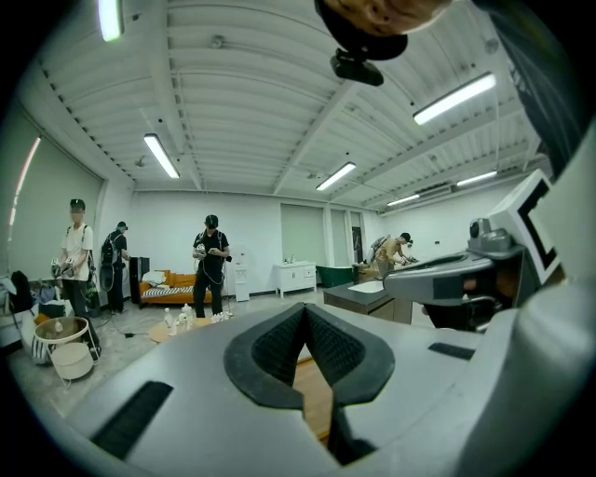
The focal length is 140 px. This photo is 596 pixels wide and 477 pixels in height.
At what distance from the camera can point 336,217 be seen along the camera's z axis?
4.82 meters

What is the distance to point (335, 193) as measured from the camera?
4146 mm

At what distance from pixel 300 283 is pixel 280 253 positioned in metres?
0.92

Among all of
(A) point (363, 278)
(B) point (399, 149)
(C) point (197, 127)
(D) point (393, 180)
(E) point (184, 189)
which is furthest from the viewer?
(A) point (363, 278)

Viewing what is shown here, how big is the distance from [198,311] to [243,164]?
263.7 centimetres

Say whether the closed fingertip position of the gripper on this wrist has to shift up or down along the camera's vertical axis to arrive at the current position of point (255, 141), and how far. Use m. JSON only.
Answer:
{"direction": "up", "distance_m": 1.554}

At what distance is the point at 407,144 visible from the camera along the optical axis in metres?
1.89

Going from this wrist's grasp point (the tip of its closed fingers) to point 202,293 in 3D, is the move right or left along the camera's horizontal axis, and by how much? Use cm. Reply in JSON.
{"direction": "left", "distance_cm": 136.9}

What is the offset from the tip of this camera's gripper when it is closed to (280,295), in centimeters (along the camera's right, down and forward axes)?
(-51.8, 136.8, 311.2)

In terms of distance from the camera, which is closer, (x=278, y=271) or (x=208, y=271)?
(x=208, y=271)

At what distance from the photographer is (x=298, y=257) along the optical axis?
12.974 feet

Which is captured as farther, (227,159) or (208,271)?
(227,159)

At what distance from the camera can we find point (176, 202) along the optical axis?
2.65 m

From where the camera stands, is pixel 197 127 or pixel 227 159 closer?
pixel 197 127

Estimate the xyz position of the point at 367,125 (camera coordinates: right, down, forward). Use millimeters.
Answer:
(939, -1605, 1612)

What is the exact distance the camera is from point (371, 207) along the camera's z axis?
5.28 m

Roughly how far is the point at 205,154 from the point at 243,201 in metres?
1.53

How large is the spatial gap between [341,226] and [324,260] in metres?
1.38

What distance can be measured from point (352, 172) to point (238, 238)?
10.205 ft

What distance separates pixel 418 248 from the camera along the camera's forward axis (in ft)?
14.76

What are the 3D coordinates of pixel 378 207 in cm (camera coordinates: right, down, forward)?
(317.6, -122.4, 539.3)

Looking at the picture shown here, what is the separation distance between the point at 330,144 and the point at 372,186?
2161 millimetres

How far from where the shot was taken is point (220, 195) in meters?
3.15

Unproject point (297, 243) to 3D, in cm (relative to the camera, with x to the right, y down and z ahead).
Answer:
(-12.7, 19.7, 399.5)

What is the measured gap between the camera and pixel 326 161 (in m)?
2.58

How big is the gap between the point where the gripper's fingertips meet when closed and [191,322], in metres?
1.49

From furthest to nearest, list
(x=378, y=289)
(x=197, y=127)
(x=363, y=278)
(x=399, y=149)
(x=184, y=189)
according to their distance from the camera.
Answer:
(x=363, y=278) → (x=184, y=189) → (x=399, y=149) → (x=197, y=127) → (x=378, y=289)
